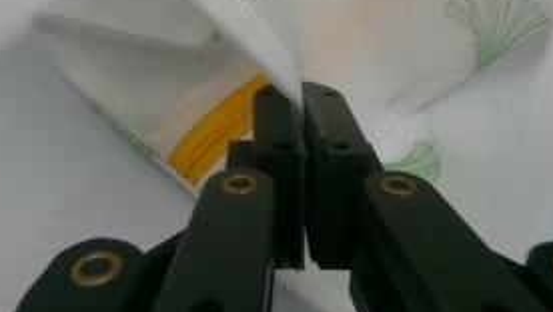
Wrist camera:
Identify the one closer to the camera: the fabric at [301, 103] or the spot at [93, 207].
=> The fabric at [301, 103]
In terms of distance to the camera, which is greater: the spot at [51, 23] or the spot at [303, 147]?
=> The spot at [51, 23]
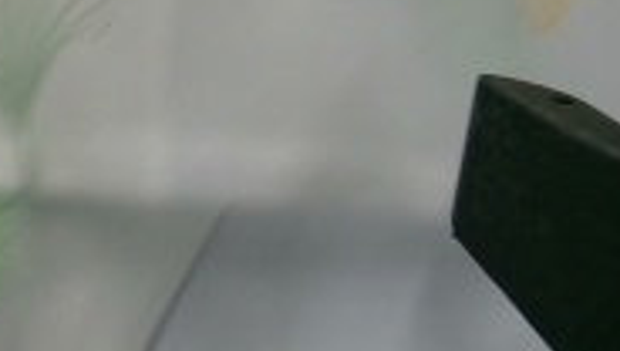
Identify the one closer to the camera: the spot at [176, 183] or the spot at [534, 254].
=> The spot at [534, 254]
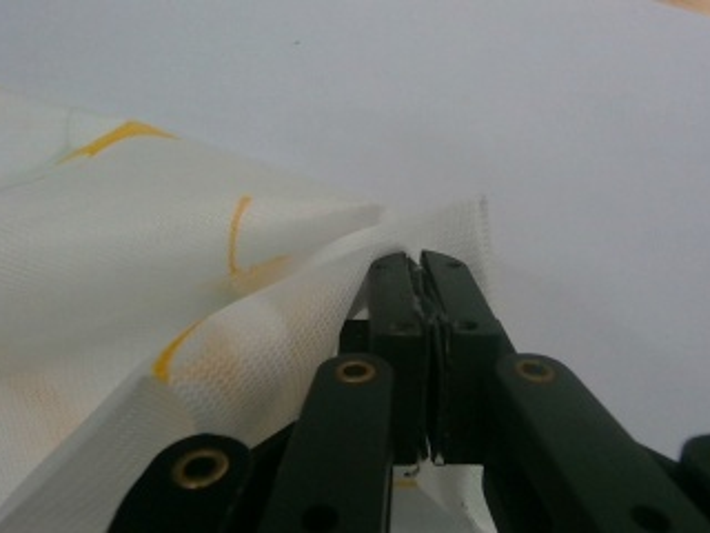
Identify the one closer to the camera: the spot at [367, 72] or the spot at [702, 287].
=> The spot at [702, 287]
